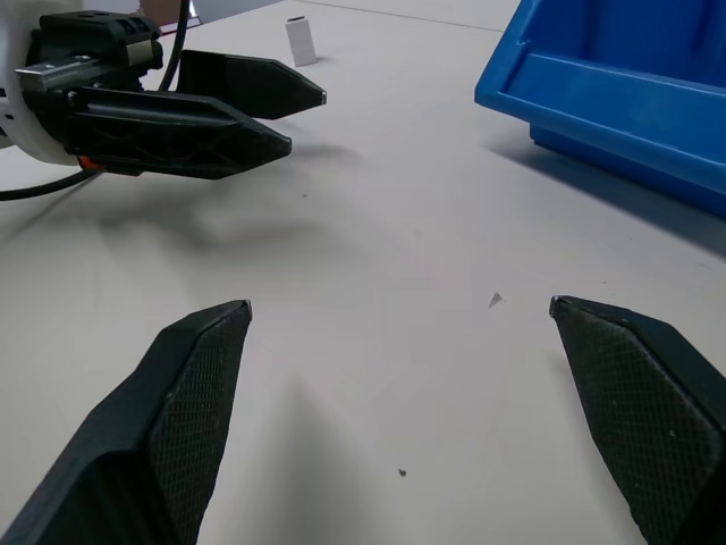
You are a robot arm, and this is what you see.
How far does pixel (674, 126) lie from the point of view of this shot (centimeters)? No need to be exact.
14
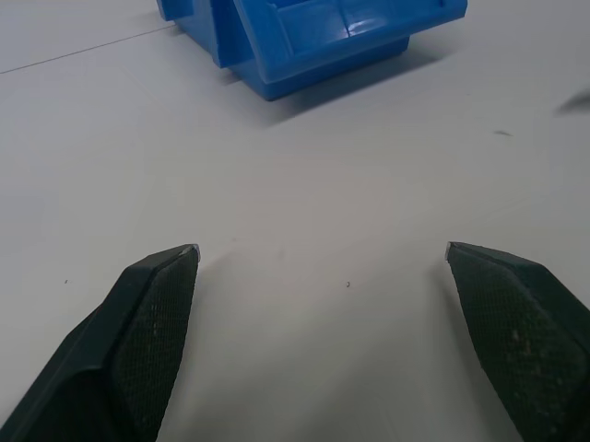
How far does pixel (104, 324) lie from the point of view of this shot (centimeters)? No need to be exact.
6
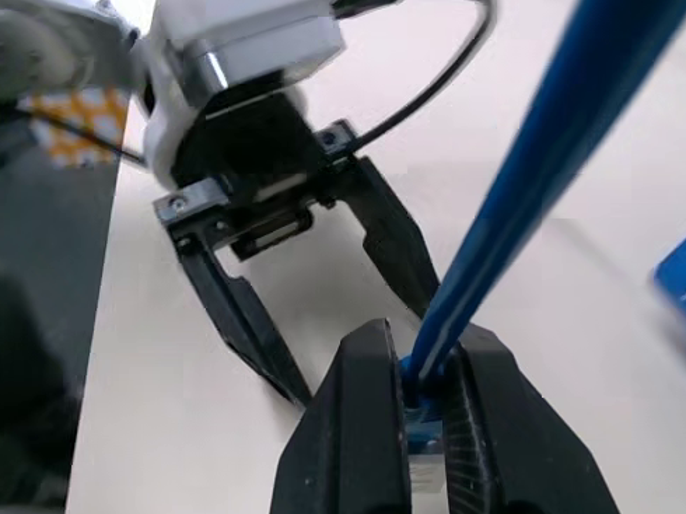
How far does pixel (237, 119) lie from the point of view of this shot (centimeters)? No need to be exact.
18
